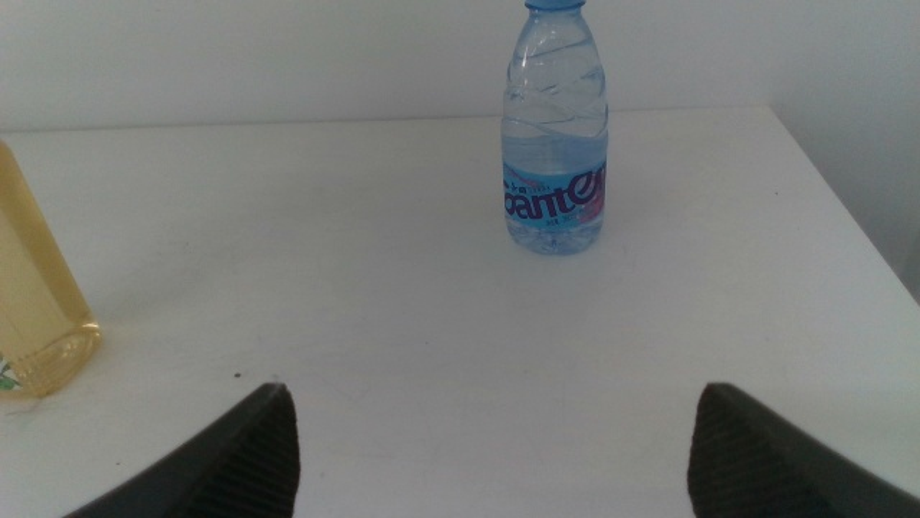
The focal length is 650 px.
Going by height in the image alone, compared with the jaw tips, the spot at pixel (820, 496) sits lower.
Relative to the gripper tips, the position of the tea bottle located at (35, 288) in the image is higher.
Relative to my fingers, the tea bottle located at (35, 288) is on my left.
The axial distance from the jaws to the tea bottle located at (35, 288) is 207 millimeters.
